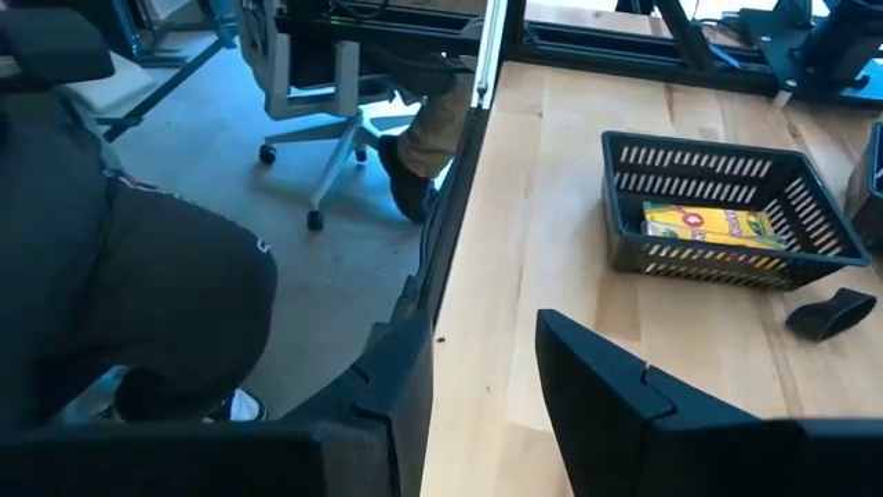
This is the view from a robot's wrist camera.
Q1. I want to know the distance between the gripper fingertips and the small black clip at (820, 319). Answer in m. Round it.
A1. 0.29 meters

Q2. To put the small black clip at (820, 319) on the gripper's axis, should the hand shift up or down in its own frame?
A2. down

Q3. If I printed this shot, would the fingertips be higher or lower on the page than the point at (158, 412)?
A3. higher

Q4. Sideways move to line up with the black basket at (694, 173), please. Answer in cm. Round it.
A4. right by 18 centimeters

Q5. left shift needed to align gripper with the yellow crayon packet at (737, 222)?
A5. nope

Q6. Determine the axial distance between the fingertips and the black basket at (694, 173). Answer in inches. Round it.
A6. 10 inches

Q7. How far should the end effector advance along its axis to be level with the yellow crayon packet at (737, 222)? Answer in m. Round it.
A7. 0.22 meters

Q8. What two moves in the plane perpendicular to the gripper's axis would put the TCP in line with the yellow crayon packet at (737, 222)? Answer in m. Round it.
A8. right by 0.20 meters and down by 0.04 meters

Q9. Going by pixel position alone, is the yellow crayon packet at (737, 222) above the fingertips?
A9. yep

